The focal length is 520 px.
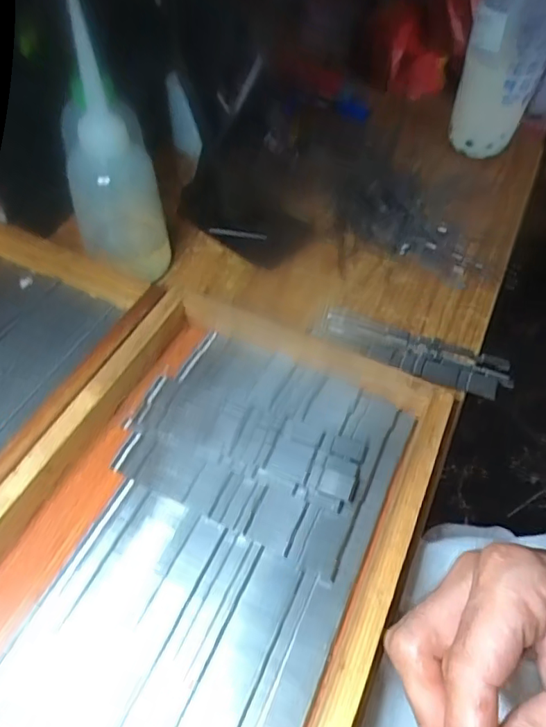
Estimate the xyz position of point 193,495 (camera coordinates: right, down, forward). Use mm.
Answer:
(-44, 74, 295)

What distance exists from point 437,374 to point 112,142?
0.265 metres

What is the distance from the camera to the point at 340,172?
45.4 cm

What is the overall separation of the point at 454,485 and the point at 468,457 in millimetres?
71

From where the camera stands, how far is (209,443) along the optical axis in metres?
0.310

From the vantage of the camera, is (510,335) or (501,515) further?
(510,335)

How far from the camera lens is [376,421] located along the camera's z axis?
32.8 centimetres

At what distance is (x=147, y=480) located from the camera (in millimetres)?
301

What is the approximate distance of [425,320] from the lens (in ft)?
1.299

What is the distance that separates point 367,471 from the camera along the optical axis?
30.5 cm

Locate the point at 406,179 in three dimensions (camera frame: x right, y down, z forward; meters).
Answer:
(0.124, -0.172, 0.485)

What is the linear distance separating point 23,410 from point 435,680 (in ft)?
0.866

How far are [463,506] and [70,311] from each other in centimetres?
102.3

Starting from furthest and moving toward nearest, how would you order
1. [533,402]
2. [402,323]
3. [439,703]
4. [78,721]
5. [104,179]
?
[533,402] > [402,323] > [104,179] > [78,721] > [439,703]

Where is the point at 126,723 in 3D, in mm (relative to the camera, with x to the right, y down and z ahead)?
(-65, 160, 234)

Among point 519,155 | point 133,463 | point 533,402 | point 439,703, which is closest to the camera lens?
point 439,703

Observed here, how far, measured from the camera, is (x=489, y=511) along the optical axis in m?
1.141

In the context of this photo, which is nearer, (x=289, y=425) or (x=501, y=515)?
(x=289, y=425)

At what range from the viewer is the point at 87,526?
0.945ft

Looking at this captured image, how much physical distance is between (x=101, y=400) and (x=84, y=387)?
0.051 ft

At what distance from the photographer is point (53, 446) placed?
0.282 m

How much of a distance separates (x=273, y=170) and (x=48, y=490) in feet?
0.981

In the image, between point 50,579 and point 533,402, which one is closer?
point 50,579
